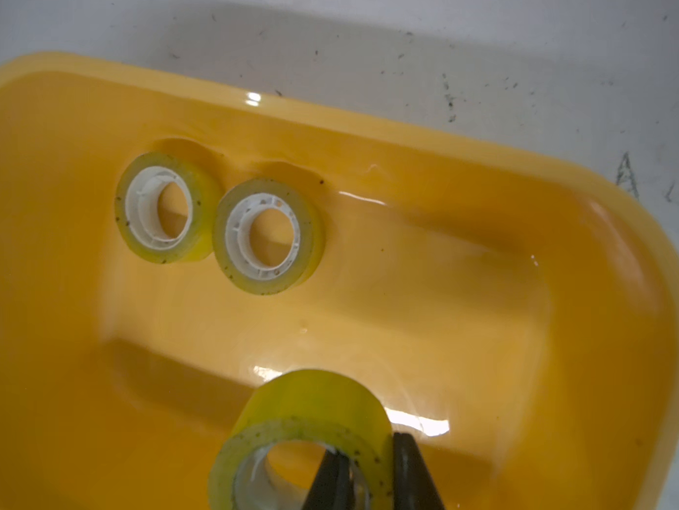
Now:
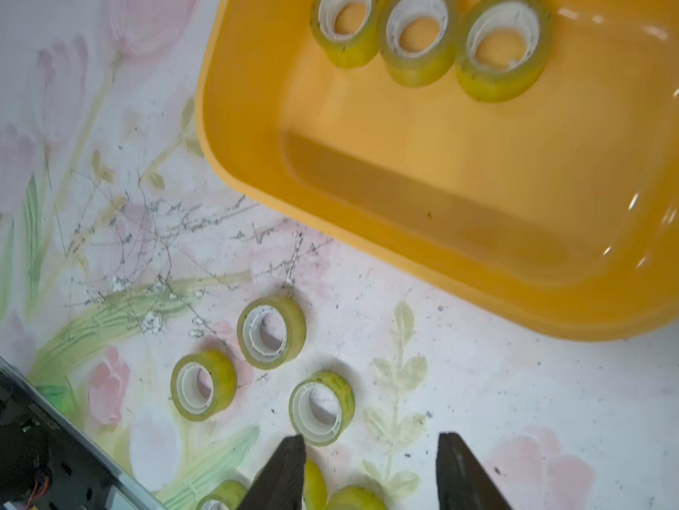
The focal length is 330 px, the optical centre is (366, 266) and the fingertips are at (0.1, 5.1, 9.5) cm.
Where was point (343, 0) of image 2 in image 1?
[159, 183]
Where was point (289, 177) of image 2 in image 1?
[127, 405]
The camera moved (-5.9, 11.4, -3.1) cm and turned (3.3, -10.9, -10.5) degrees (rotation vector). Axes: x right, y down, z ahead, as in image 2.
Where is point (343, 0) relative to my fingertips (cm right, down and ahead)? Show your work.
Match in image 1: (159, 183)
Lens distortion: small, but non-square pixels can throw off triangulation
Estimated depth: about 21.2 cm
Right of the camera: about -1.5 cm
Down from the camera: about -15.9 cm
Offset = (right, down, depth) - fingertips = (-1.5, -15.9, 21.2) - (0.1, 5.1, 9.5) = (-1.6, -21.0, 11.7) cm
If I closed now, would that point be between the fingertips? no
